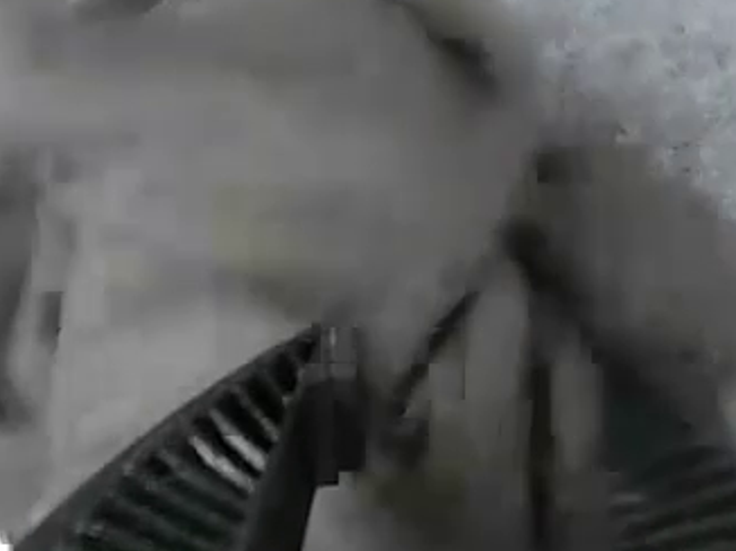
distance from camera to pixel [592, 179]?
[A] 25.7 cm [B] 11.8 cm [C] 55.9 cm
A
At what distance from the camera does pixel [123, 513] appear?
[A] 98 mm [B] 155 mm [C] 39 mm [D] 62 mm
A
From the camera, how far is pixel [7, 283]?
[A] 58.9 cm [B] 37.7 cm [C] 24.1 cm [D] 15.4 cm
C
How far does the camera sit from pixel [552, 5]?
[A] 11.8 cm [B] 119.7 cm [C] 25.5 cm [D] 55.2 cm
C
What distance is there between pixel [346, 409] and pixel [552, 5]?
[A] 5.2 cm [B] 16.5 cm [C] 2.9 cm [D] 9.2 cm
B
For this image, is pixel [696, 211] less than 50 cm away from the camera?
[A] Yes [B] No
A
